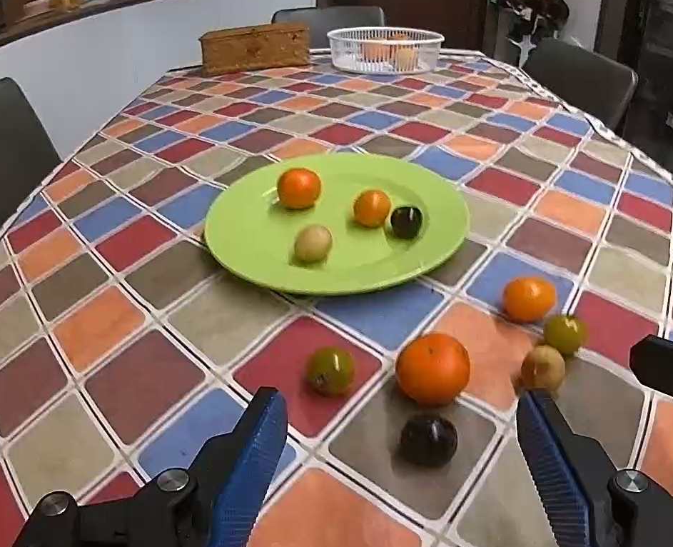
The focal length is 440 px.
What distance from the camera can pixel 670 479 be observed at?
168 mm

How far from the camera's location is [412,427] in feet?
0.650

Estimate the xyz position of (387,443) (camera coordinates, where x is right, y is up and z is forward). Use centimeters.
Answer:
(2.5, -8.7, 21.3)

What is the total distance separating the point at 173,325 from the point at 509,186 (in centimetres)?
34.9

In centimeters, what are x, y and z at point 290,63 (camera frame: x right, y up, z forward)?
(-11.8, 47.8, 92.8)

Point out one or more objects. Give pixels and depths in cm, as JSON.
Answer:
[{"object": "dark plum", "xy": [429, 440], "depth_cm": 19.2}, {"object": "woven box", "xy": [254, 48], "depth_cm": 89.4}, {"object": "green plate", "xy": [257, 255], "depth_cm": 32.9}, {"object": "big orange", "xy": [432, 369], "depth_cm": 21.3}, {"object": "green fruit", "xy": [330, 370], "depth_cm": 22.8}, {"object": "white basket", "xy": [350, 48], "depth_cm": 82.4}]

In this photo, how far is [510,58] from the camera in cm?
197.7

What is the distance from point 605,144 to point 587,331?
457 mm

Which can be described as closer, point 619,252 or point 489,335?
point 489,335

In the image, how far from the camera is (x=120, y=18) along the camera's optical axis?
1.555 metres

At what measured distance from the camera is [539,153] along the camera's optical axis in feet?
1.656

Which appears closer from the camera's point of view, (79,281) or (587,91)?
(79,281)

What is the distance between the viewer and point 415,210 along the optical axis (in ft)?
1.109

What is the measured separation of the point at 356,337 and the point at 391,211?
149 mm

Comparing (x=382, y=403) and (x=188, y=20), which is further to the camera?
(x=188, y=20)

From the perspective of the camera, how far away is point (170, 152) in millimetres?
547

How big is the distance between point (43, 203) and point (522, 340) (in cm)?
55.5

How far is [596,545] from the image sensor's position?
56 millimetres
